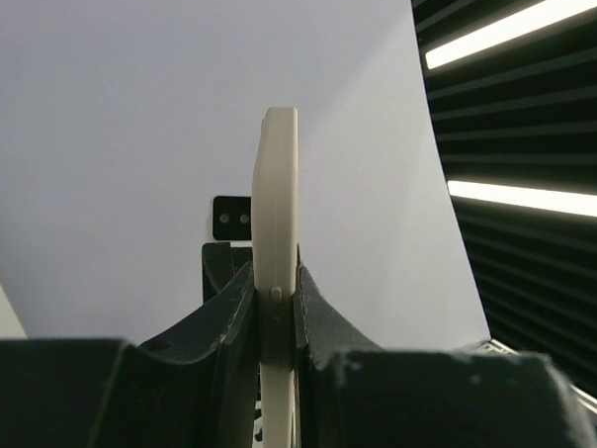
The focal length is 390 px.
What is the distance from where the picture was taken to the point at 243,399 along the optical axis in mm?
95

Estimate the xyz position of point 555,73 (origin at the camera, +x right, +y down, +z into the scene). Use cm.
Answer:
(124.9, -72.9, 189.7)

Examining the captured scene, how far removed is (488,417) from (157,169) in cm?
77.9

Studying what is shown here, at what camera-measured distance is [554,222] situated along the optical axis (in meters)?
2.205

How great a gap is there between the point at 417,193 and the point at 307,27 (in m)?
0.441

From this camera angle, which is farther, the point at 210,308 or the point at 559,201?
the point at 559,201

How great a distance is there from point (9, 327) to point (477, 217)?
275.0 centimetres

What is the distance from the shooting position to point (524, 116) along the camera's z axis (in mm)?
2143

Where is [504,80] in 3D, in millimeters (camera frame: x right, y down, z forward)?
(1142, -794, 2164)

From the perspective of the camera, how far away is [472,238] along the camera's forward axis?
2.850 meters

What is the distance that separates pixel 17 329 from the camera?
2.140 feet

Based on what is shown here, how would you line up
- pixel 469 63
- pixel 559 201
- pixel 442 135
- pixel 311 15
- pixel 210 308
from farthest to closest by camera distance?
pixel 442 135 → pixel 469 63 → pixel 559 201 → pixel 311 15 → pixel 210 308

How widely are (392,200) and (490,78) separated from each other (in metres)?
1.778

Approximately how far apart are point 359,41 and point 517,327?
2.692 meters

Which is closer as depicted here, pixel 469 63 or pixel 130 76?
pixel 130 76

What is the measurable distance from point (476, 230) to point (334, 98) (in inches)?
90.97

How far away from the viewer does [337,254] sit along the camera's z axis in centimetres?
88.3

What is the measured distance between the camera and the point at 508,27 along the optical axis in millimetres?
2043

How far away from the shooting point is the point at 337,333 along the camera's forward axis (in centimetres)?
8.2

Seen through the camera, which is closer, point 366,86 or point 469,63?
point 366,86

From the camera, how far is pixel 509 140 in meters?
2.296

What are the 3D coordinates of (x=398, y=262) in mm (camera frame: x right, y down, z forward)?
(237, 91, 926)

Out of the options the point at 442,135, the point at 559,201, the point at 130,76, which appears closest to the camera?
the point at 130,76
